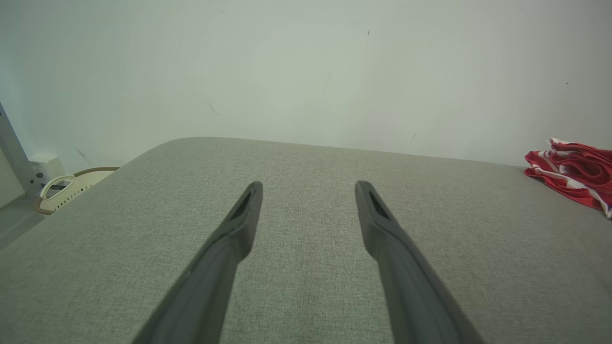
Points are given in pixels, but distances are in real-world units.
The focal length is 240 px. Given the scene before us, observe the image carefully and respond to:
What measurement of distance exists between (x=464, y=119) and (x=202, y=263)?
701 millimetres

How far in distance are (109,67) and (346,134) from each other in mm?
628

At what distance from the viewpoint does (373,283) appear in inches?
7.90

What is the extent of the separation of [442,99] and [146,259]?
658mm

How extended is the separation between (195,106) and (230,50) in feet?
0.556

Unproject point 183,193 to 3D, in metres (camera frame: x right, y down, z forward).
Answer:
(-0.150, 0.034, 0.291)

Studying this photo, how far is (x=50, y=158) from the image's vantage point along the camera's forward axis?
668mm

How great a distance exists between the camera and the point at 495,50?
20.43 inches

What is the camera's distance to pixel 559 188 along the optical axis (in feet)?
1.208

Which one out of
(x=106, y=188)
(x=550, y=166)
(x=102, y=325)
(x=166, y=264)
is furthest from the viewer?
(x=550, y=166)

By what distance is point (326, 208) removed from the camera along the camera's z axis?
275mm

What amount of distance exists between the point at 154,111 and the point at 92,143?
233mm

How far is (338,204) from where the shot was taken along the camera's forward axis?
0.926 ft

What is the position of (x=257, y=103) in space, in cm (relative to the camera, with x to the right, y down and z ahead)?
(-11.7, -15.9, 59.2)

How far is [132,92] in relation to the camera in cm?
59.0

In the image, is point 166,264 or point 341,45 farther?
point 341,45

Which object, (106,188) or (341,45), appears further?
(341,45)

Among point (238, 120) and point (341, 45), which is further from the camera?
point (238, 120)

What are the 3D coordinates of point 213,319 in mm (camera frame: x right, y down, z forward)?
(-24, 41, 61)

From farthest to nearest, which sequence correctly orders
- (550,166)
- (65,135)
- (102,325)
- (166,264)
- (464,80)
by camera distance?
1. (65,135)
2. (464,80)
3. (550,166)
4. (166,264)
5. (102,325)

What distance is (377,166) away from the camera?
386mm

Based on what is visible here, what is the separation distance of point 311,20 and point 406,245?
0.564 metres

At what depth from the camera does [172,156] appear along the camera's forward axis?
0.388 m
